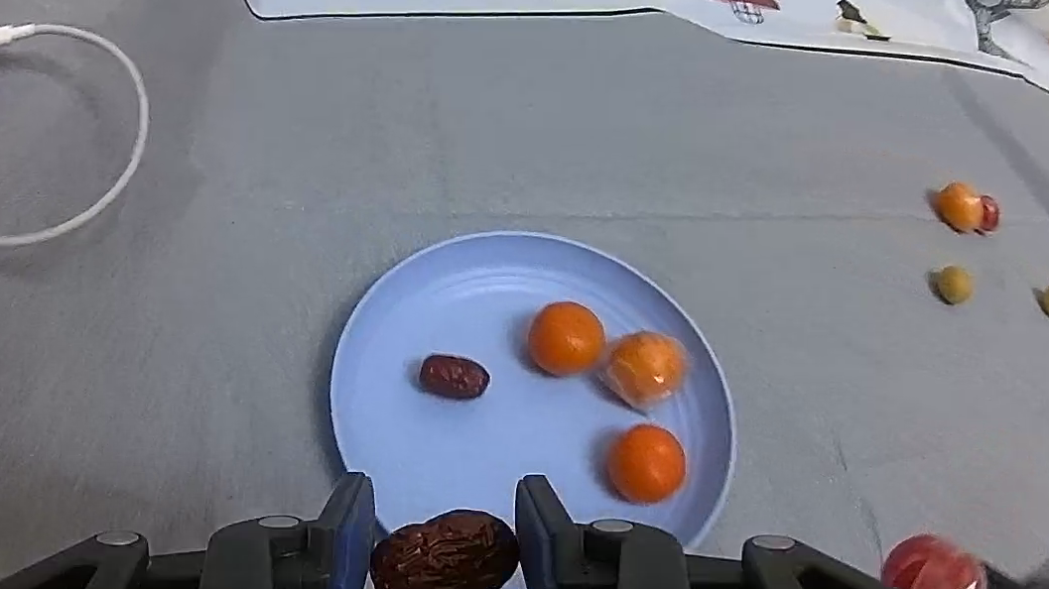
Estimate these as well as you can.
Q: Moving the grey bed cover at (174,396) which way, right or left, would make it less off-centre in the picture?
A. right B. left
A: A. right
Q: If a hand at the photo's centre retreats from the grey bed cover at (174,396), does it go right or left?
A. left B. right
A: B. right
